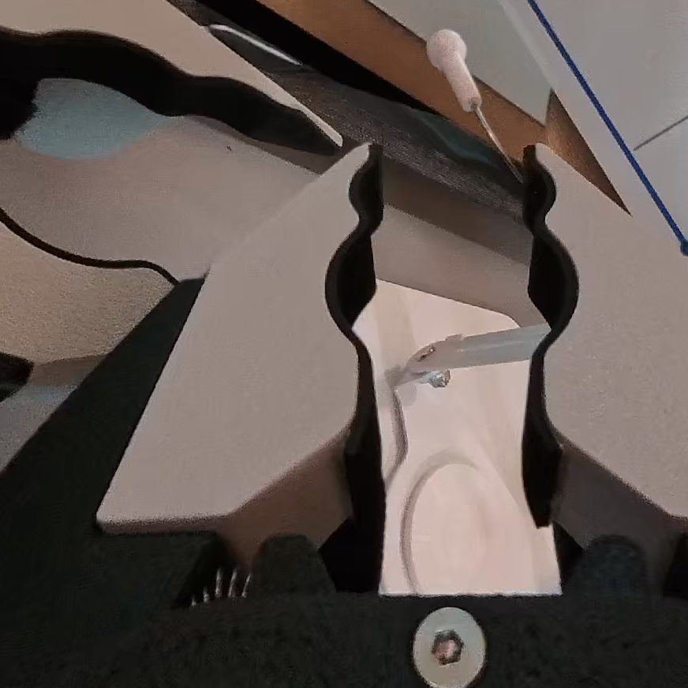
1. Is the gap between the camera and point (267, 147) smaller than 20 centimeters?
no
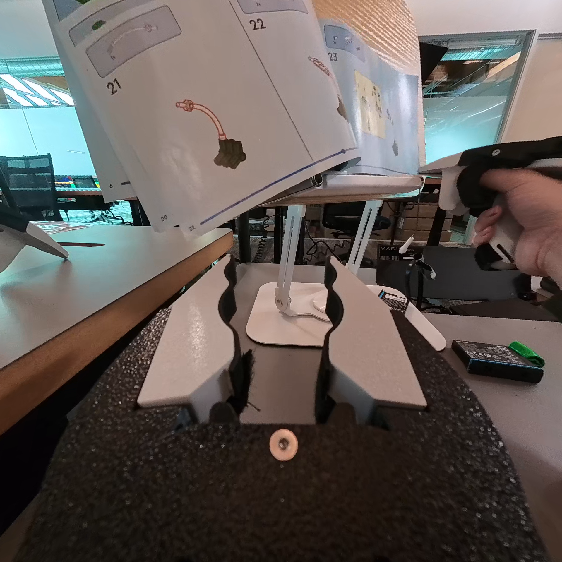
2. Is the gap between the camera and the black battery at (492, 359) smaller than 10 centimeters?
no
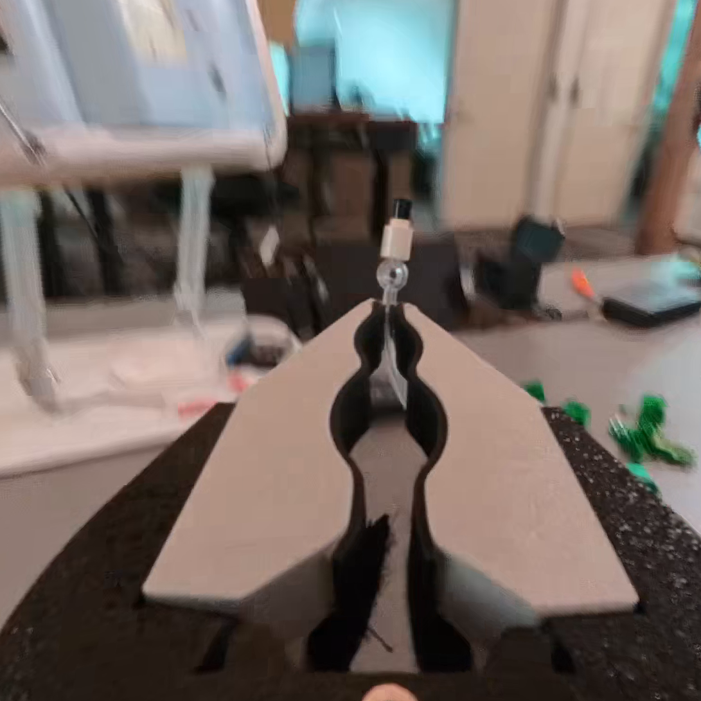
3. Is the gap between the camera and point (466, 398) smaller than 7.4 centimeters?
no
